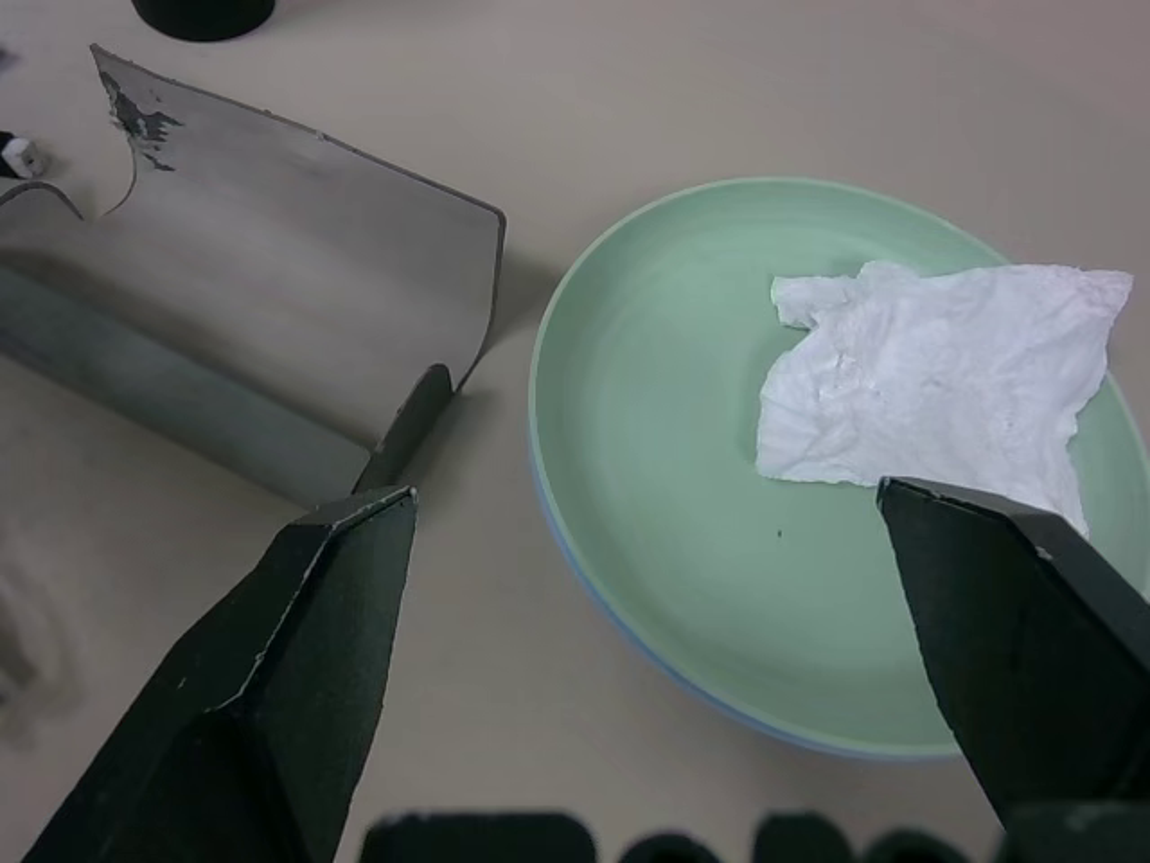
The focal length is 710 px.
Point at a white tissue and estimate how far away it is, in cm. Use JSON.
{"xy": [956, 378], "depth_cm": 23.1}
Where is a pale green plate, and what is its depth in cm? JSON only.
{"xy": [757, 585], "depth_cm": 20.7}
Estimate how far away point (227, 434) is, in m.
0.20
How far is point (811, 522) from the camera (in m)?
0.22
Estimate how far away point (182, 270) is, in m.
0.24
